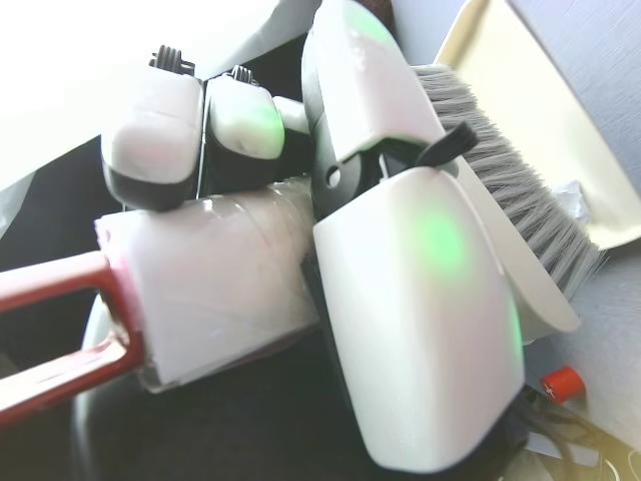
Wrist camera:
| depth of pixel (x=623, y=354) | 9.5 inches |
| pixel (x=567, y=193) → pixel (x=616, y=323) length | 4.5 inches |
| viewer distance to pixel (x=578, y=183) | 8.0 inches |
